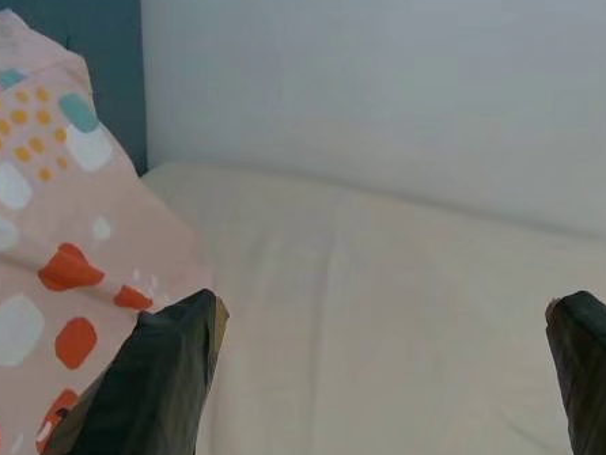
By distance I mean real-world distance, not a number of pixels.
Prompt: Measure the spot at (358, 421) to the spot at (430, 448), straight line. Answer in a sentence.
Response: They're about 2.9 in apart.

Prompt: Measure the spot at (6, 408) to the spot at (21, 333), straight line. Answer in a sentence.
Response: They're about 2.0 in apart.

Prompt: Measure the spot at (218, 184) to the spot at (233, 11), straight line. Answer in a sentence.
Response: They're about 10.5 in apart.

